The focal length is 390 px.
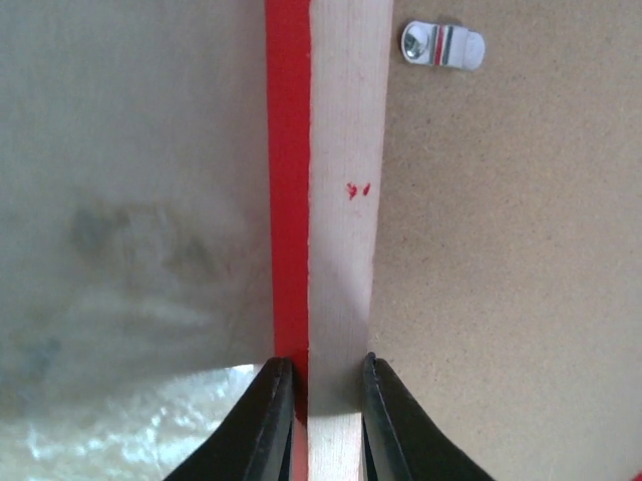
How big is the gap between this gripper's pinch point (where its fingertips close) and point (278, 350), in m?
0.014

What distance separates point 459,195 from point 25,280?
100 millimetres

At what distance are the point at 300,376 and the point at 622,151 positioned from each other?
133 mm

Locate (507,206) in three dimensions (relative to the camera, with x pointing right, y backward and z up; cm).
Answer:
(5.5, -11.6, 1.0)

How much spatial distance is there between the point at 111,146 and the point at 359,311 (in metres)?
0.057

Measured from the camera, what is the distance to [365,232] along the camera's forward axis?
0.077 m

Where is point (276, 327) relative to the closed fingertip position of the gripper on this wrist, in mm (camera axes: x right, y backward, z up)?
(-13, -2, 13)

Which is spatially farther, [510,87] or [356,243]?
[510,87]

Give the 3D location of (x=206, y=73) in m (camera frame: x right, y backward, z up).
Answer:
(-0.022, -0.073, 0.032)

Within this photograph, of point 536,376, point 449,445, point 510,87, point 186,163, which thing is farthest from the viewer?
point 536,376

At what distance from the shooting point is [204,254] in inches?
3.34

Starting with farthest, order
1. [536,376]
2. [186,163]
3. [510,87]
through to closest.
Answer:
[536,376], [510,87], [186,163]

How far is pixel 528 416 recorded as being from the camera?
0.164 metres

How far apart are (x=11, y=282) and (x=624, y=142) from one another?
176 mm

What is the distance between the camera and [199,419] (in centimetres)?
9.9

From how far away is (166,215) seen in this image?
0.257ft

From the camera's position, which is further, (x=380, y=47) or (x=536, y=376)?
(x=536, y=376)

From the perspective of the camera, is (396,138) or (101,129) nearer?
(101,129)

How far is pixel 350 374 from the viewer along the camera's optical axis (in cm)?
8.7

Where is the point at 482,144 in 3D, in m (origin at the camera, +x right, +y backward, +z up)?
(0.042, -0.103, 0.026)

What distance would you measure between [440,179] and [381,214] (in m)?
0.019

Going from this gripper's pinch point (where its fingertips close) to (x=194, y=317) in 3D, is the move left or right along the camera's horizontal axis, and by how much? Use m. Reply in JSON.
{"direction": "left", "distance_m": 0.030}

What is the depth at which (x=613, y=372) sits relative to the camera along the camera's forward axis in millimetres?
190

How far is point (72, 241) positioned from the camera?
0.236 feet

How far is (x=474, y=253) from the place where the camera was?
0.382 ft

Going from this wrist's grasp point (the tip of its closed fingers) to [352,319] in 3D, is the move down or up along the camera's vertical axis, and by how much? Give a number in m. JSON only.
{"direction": "up", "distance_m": 0.018}
